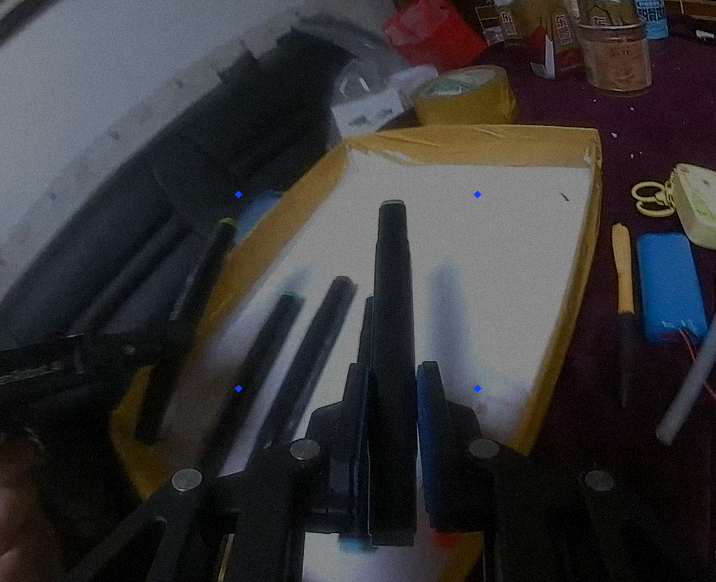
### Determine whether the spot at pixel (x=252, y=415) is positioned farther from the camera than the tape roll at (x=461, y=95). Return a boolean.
False

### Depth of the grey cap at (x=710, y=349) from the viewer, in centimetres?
11.5 centimeters

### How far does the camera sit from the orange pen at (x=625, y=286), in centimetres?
16.5 centimeters

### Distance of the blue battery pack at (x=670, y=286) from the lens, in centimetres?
14.3 centimeters

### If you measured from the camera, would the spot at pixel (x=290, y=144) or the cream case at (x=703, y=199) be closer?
The cream case at (x=703, y=199)

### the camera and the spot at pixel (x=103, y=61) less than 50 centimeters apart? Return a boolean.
False

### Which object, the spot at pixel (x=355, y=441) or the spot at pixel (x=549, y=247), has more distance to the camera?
The spot at pixel (x=549, y=247)

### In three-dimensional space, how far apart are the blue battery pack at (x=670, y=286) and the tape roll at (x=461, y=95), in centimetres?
25.7 centimeters

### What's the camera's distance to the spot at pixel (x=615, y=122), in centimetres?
26.8 centimeters

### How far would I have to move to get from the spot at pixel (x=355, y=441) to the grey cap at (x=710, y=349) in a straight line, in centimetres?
16.0 centimeters

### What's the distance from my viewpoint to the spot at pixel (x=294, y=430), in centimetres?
18.7 centimeters

